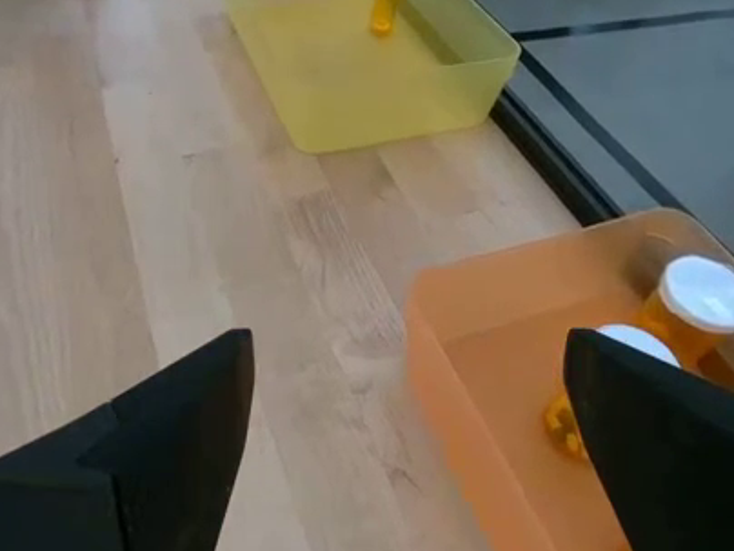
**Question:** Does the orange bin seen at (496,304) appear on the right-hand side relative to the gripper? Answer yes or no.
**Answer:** yes

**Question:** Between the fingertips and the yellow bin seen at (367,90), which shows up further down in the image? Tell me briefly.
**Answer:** The fingertips are further down in the image.

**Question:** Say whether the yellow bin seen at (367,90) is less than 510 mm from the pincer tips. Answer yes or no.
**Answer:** yes

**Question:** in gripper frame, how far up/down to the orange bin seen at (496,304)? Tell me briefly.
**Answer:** Move the gripper 91 mm down.

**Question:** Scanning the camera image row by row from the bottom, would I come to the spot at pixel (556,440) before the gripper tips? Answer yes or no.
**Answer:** Yes.

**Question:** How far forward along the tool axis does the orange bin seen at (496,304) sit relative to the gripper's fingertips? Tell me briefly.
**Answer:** About 209 mm along the axis.

